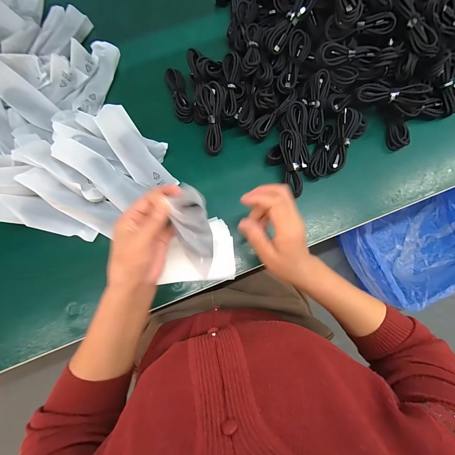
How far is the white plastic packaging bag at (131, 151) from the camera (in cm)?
37.6
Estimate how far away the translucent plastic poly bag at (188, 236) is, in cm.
31.6
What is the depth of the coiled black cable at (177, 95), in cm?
44.1
